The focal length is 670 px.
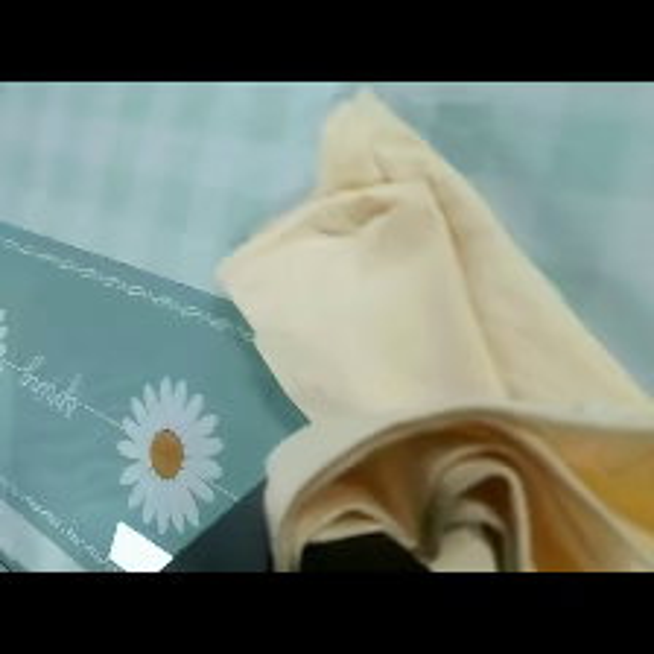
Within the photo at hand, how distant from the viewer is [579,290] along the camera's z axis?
13.92 inches

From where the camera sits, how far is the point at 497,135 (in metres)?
0.384

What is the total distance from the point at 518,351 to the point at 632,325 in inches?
2.18

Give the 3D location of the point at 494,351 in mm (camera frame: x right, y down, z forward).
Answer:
(114, -6, 363)

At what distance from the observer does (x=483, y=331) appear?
1.203ft

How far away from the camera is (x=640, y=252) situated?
33.8 cm

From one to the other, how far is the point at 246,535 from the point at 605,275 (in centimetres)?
27.7

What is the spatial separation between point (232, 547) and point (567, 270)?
0.283m

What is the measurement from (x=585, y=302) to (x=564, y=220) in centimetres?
4.6

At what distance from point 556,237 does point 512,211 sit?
0.096 feet

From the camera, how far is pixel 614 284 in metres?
0.344

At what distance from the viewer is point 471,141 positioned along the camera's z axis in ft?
1.287

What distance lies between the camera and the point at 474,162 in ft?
1.280

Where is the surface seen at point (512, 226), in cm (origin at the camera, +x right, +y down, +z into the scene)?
(12.8, -7.7, 37.5)

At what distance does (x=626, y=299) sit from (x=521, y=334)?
5.3 centimetres

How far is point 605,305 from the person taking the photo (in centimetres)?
34.6

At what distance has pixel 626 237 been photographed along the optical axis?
0.342 m

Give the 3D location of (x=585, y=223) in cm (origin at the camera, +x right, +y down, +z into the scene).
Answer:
(15.8, -7.4, 35.3)
